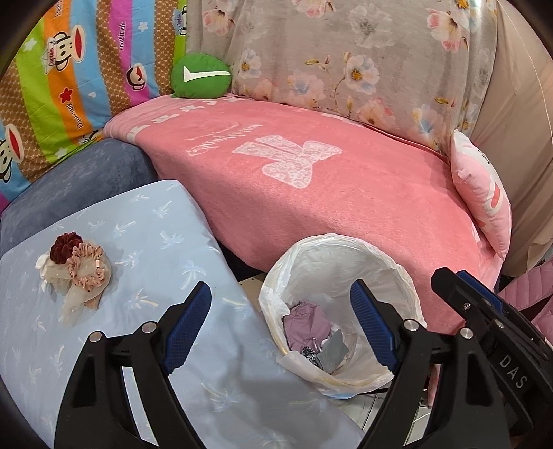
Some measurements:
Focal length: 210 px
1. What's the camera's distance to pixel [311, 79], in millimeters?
791 millimeters or so.
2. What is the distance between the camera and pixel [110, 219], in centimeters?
It's roughly 34.4 centimeters from the lens.
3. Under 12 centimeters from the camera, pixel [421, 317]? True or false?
False
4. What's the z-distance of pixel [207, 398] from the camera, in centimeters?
Depth: 17.3 centimeters.
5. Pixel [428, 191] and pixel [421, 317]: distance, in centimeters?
They're about 38.4 centimeters apart.
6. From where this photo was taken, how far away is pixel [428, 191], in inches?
Somewhere near 19.0 inches.
